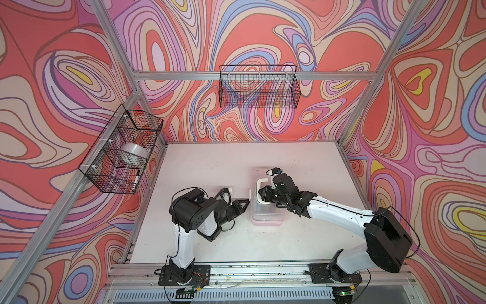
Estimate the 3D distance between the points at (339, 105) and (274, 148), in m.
0.463
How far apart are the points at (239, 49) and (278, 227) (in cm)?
85.3
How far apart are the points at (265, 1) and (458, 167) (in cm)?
89.5
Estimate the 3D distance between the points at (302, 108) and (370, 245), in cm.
83.4
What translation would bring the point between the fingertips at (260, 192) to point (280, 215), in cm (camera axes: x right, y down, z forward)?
8.2, 8.9, -6.2
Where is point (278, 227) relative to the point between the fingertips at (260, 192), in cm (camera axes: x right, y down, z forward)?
8.9, 16.6, 1.1
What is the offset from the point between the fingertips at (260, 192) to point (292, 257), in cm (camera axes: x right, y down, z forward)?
13.4, 26.8, -6.6
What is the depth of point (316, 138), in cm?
128.9
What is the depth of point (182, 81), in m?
0.970
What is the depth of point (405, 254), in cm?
44.4
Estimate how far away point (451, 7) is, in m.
0.610
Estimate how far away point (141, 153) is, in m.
0.749
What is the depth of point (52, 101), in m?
0.542
